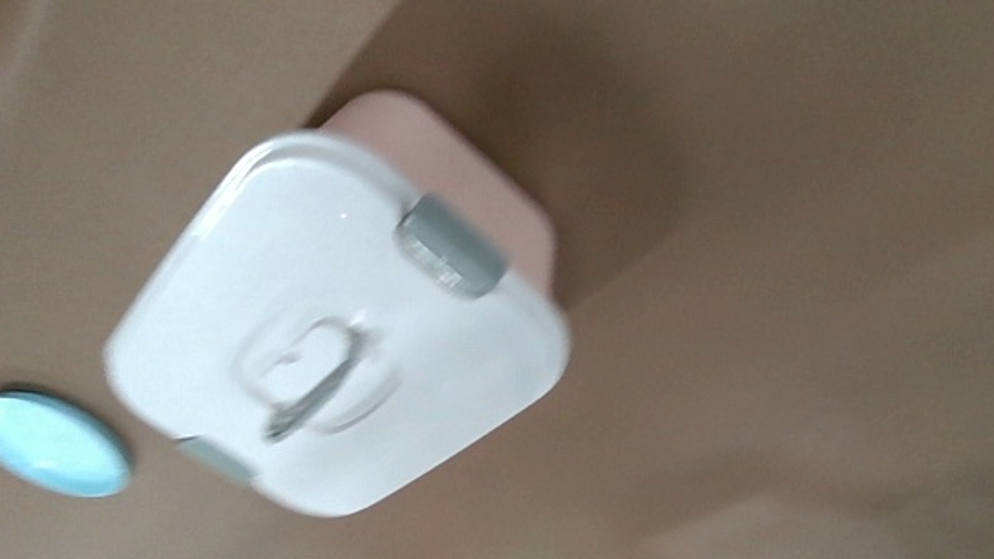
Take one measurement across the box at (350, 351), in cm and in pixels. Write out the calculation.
Actual size ≈ 23.9 cm
Endpoints: (183, 232), (476, 441)
Apparent size = √((476 - 183)² + (441 - 232)²) = 360 px
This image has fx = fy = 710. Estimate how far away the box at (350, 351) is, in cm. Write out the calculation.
Distance = focal length · actual size / apparent size = 710 · 23.9 / 360 = 47.1 cm
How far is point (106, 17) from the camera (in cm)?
50.7
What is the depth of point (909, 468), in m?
0.688
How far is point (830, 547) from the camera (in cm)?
78.8
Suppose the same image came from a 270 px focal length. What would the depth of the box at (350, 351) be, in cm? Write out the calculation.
Distance = focal length · actual size / apparent size = 270 · 23.9 / 360 = 17.9 cm
